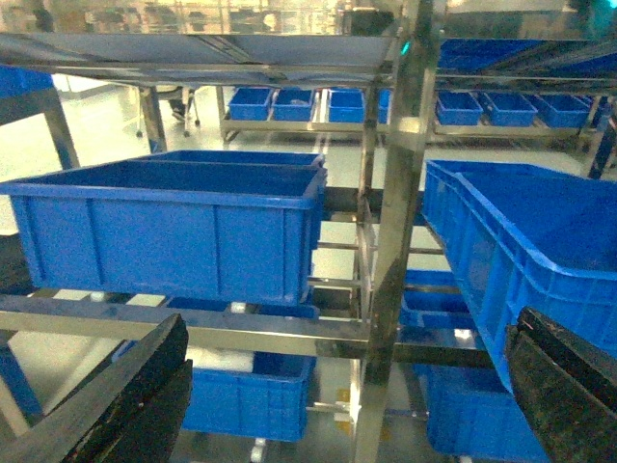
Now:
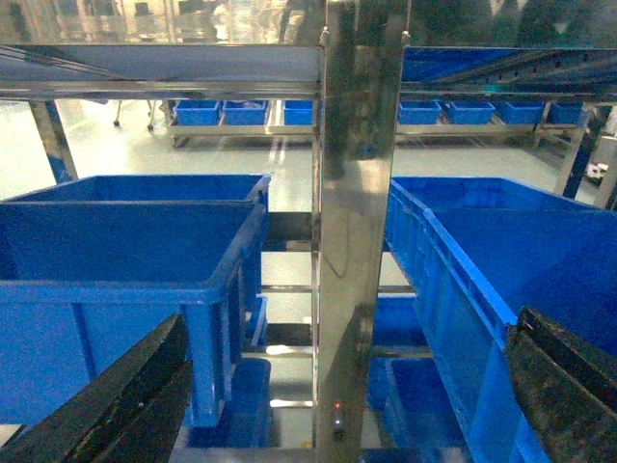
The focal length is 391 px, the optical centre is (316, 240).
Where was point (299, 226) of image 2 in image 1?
[346, 199]
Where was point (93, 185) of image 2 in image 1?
[179, 157]
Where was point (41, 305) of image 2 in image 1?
[191, 207]
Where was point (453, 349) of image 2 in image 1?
[472, 271]
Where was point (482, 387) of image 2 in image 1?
[489, 281]
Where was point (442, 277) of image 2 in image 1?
[466, 221]
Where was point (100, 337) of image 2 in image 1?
[225, 233]
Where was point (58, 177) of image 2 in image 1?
[152, 151]
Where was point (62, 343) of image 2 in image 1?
[199, 236]
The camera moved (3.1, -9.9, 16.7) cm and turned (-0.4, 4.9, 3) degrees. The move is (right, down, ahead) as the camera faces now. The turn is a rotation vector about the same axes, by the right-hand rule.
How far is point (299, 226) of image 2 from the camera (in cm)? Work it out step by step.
In image 1: (346, 199)
Lens distortion: small
Without the rotation = (346, 199) rotated by (0.4, -4.9, -3) degrees = (310, 196)
Shift in y = 196 - 226 = -30 px
Pixels from centre = 196 - 240 = -44 px
Depth = (focal length · move down - pixels from centre · move ahead) / shift = (391 · (-9.9) - (-44) · 16.7) / (-30) = (-3870.9 - (-734.8)) / (-30) = -3136.1 / (-30) = 104.5 cm
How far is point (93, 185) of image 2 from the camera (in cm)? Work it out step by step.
In image 1: (179, 157)
Lens distortion: small
Without the rotation = (179, 157) rotated by (0.4, -4.9, -3) degrees = (136, 160)
Shift in x = 136 - 93 = 43 px
Pixels from centre = 136 - 316 = -180 px
Depth = (focal length · move right - pixels from centre · move ahead) / shift = (391 · 3.1 - (-180) · 16.7) / 43 = (1212.1 - (-3006)) / 43 = 4218.1 / 43 = 98.1 cm
